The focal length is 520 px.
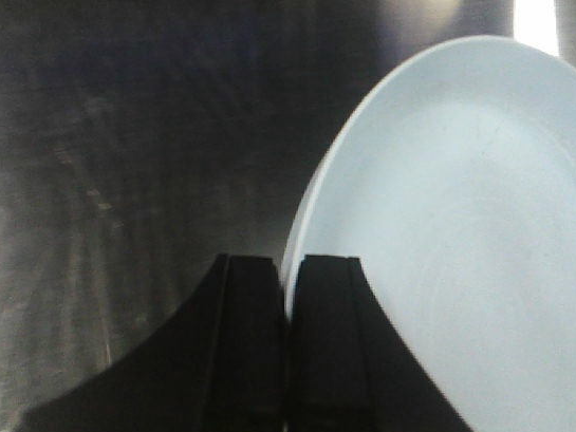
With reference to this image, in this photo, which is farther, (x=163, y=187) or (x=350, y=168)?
(x=163, y=187)

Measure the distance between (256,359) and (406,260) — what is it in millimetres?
88

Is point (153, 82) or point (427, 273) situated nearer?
point (427, 273)

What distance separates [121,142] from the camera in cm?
23.5

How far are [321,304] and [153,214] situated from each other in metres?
0.15

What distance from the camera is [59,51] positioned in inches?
9.56

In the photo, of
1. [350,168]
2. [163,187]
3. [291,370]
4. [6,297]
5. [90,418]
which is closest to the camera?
[90,418]

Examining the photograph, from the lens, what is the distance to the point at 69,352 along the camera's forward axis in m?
0.20

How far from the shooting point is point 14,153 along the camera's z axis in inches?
8.77

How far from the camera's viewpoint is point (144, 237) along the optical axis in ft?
0.73

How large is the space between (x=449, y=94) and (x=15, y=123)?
0.613 feet

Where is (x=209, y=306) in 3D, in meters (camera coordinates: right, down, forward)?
(-0.014, 0.016, 0.092)

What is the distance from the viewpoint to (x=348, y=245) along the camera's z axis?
14.9cm

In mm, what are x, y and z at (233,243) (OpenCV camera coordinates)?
(-25, 12, 232)

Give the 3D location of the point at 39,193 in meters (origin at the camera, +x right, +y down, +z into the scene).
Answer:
(-0.108, -0.010, 0.220)

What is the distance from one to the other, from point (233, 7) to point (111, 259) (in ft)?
0.49

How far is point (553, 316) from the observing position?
7.20 inches

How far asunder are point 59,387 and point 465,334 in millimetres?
151

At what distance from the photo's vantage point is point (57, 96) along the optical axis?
235 millimetres

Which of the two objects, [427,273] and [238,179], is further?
[238,179]

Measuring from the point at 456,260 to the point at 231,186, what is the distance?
0.11 m

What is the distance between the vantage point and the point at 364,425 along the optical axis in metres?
0.07

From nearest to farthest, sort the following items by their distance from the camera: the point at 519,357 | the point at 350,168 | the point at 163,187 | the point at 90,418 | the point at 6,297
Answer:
the point at 90,418 → the point at 350,168 → the point at 519,357 → the point at 6,297 → the point at 163,187
